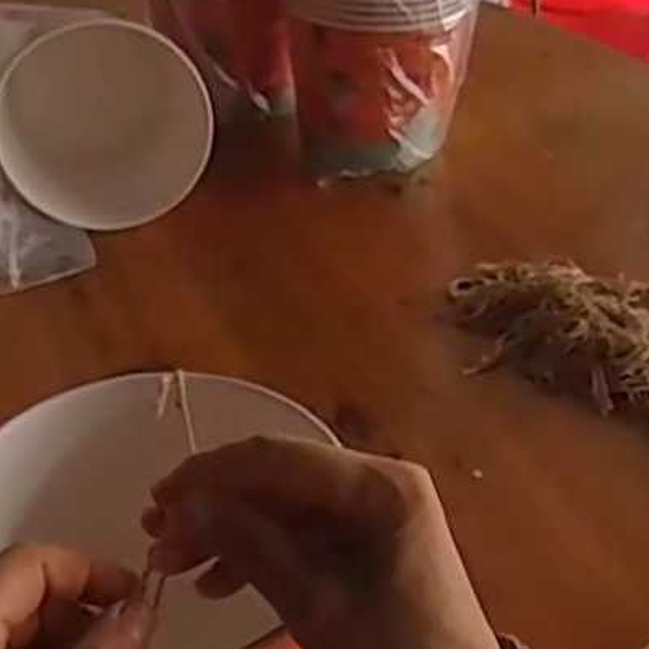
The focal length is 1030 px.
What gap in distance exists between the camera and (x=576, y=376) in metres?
0.67

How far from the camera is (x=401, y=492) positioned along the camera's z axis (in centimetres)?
30.9

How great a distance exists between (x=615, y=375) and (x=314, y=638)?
1.357 feet

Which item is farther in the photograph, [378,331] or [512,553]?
[378,331]

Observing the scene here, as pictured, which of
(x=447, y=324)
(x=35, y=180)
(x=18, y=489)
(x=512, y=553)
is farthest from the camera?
(x=35, y=180)

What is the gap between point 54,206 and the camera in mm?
855

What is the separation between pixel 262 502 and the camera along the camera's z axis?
0.31m

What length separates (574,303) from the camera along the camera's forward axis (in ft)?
2.34

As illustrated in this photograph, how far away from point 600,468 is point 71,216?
1.580 ft

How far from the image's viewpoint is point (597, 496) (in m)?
0.59

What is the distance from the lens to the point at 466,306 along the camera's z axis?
29.44 inches

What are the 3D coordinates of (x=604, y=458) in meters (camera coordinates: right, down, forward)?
(0.169, 0.081, 0.616)

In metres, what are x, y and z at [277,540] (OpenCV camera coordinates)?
(-0.014, 0.066, 0.311)

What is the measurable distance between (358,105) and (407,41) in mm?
70

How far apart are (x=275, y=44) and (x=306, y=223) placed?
8.42 inches

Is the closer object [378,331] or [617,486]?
[617,486]

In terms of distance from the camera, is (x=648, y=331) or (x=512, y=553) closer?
(x=512, y=553)

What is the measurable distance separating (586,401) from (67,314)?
1.202 feet

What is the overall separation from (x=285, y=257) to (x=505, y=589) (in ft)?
1.15

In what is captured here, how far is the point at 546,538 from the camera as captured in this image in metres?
0.57

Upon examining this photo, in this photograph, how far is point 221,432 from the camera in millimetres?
433

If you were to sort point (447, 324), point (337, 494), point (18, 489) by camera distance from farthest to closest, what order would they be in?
point (447, 324)
point (18, 489)
point (337, 494)

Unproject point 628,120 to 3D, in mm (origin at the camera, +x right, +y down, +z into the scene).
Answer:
(303, -202, 1036)
